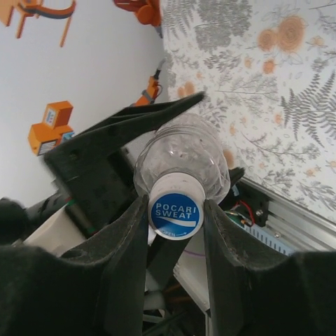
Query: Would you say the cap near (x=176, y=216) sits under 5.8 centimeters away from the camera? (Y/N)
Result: N
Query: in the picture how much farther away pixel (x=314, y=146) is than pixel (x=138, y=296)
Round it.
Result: Approx. 30 centimeters
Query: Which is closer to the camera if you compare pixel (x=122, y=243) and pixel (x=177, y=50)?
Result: Pixel (x=122, y=243)
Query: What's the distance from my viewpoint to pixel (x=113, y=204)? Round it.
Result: Approx. 20 centimeters
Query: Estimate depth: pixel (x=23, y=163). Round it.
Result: Approx. 67 centimeters
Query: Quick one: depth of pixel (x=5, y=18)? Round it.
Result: Approx. 56 centimeters
